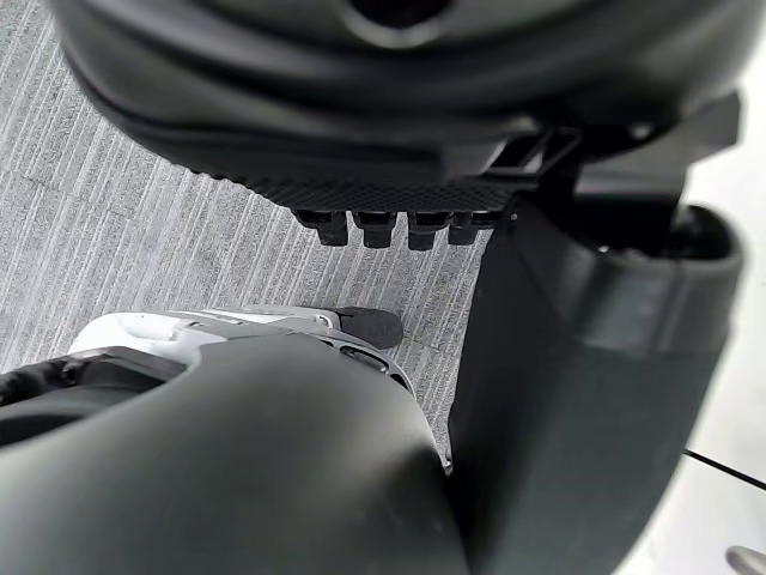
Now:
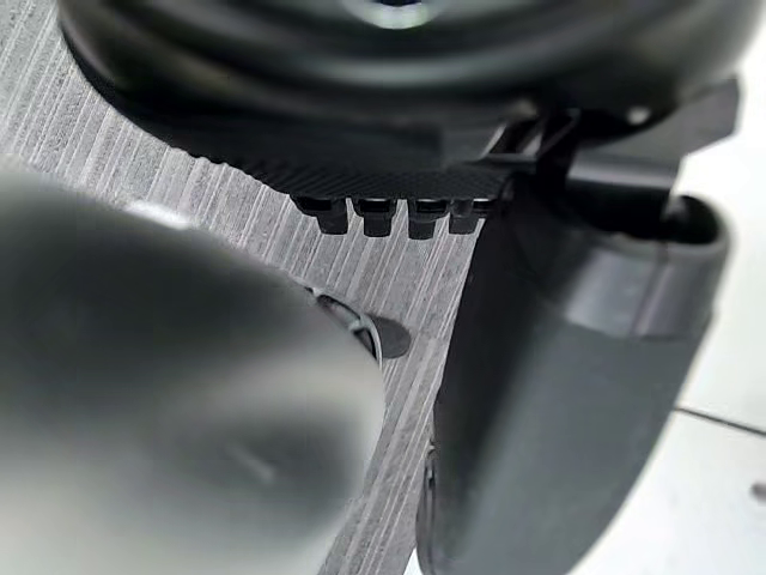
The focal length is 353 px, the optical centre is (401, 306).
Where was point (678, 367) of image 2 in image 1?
on the gripper
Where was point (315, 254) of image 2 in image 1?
[305, 262]
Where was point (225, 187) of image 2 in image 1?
[215, 196]
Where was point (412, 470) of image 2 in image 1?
hidden
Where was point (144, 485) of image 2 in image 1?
out of view
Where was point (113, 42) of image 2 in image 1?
on the gripper
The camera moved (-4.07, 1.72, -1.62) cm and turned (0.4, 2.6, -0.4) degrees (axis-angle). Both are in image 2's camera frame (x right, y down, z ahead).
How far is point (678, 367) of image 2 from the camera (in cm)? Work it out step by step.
In image 1: it moves with the camera, so can't triangulate
Depth ~ 4.0 cm
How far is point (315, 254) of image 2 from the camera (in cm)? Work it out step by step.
In image 1: (305, 262)
Lens distortion: small
Without the rotation = (305, 262) rotated by (-0.4, -2.6, 0.4) degrees = (288, 263)
Parallax in x = 288 - 315 = -27 px
Pixels from centre = 288 - 401 = -113 px
Depth = (focal length * move right - pixels from centre * move ahead) / parallax = (353 * (-4.07) - (-113) * (-1.62)) / (-27) = (-1436.71 - 183.06) / (-27) = -1619.77 / (-27) = 60.0 cm
